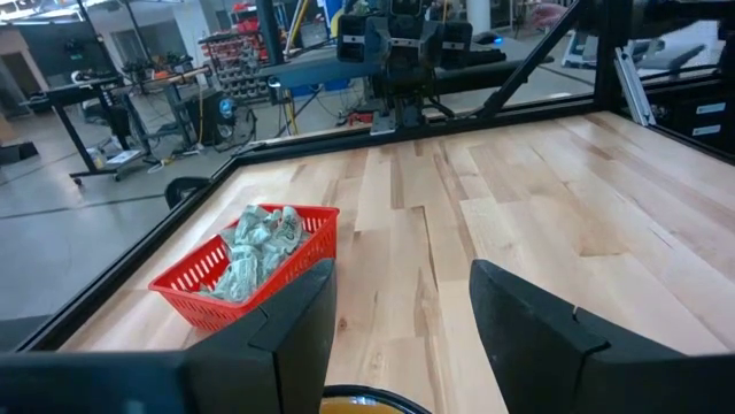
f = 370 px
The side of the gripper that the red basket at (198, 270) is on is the left.
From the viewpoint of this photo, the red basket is 0.358 metres away.
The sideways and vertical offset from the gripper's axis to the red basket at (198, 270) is 0.178 metres left and 0.122 metres down.
